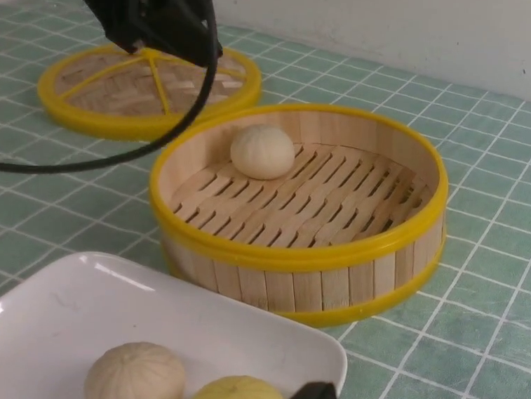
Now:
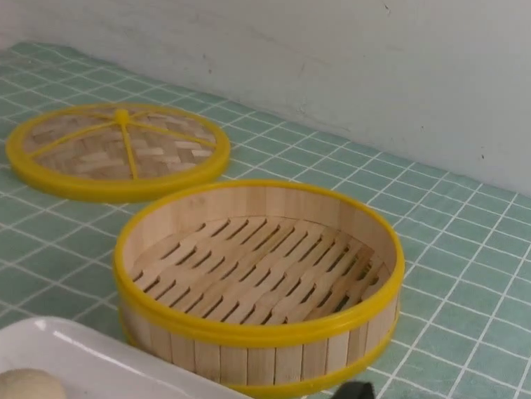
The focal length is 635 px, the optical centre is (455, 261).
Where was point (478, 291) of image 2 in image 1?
[527, 211]
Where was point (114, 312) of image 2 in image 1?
[157, 245]
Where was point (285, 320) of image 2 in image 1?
[329, 244]
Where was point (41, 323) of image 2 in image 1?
[83, 258]
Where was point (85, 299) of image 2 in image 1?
[127, 235]
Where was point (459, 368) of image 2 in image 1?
[512, 289]
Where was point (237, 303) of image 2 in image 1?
[279, 231]
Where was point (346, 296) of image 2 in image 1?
[390, 220]
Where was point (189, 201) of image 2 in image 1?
[222, 129]
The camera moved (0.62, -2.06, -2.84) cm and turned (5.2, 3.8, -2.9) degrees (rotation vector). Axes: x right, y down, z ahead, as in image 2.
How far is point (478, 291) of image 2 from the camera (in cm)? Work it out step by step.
Same point in image 1: (527, 211)
Lens distortion: small
Corrected for the turn = (527, 211) rotated by (-5.2, -3.8, 2.9) degrees = (485, 271)
Parallax in y = 271 − 291 = -20 px
Pixels from centre = 271 − 261 = 10 px
Depth = (focal length × move down − pixels from centre × move ahead) ÷ parallax = (635 × (-2.06) − 10 × (-2.84)) ÷ (-20) = (-1308.1 − (-28.4)) ÷ (-20) = -1279.7 ÷ (-20) = 64.0 cm
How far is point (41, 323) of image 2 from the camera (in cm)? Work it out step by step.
Same point in image 1: (83, 258)
Lens distortion: small
Corrected for the turn = (83, 258) rotated by (-5.2, -3.8, 2.9) degrees = (22, 296)
Parallax in y = 296 − 323 = -27 px
Pixels from centre = 296 − 261 = 35 px
Depth = (focal length × move down − pixels from centre × move ahead) ÷ parallax = (635 × (-2.06) − 35 × (-2.84)) ÷ (-27) = (-1308.1 − (-99.4)) ÷ (-27) = -1208.7 ÷ (-27) = 44.8 cm
